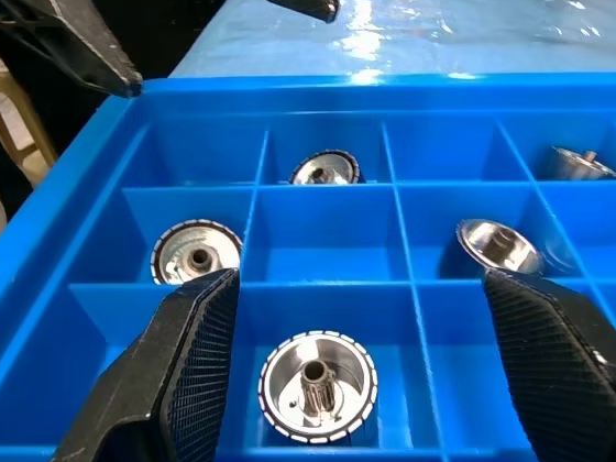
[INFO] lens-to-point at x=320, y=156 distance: 7.4 in
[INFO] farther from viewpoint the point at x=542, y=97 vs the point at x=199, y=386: the point at x=542, y=97
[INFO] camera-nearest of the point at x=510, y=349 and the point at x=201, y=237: the point at x=510, y=349
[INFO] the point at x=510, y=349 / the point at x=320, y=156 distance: 4.7 in
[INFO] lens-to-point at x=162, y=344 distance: 2.7 in
